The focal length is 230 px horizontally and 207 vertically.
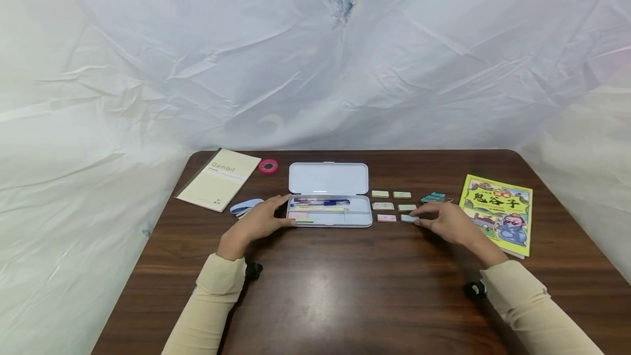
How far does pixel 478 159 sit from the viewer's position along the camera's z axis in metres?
0.675

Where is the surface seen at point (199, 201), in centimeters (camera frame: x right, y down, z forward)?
(-29.6, 7.2, 58.7)

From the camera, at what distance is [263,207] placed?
1.539 ft

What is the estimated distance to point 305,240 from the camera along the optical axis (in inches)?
20.09

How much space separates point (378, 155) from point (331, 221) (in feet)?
0.973

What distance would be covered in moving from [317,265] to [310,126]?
386mm

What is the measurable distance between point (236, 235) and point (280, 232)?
133 mm

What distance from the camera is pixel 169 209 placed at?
1.903 feet

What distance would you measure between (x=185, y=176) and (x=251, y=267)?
0.359m

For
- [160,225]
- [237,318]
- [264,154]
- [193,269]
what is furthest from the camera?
[264,154]

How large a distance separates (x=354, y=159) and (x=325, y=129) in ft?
0.453

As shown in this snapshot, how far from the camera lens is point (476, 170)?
64.2 centimetres

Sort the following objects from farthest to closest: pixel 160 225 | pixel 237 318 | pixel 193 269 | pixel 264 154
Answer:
pixel 264 154 > pixel 160 225 > pixel 193 269 > pixel 237 318

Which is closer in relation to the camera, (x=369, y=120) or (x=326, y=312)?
(x=326, y=312)

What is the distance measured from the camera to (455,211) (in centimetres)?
44.3

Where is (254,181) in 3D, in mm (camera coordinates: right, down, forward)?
(-166, 19, 626)

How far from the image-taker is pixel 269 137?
68.2 cm

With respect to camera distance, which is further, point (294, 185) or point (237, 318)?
point (294, 185)

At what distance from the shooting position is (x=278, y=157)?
0.700 m

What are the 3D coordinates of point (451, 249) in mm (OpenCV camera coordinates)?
(289, 173, 482)

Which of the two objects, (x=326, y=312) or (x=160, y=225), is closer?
(x=326, y=312)

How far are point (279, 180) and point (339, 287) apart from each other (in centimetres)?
32.0

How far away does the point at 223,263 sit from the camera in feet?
1.256
